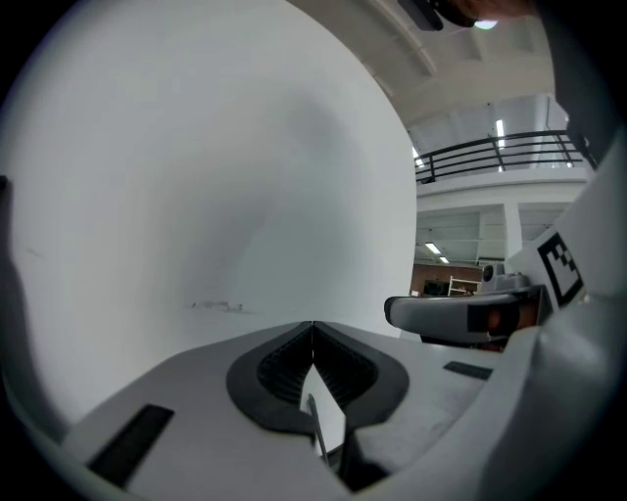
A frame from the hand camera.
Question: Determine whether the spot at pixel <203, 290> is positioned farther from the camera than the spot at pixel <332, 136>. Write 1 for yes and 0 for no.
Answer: 0

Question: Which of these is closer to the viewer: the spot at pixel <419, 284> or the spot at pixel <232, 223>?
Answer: spot at pixel <232, 223>

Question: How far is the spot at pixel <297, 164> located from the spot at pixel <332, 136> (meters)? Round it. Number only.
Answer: 0.17

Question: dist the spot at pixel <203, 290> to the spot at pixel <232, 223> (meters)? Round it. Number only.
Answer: 0.12

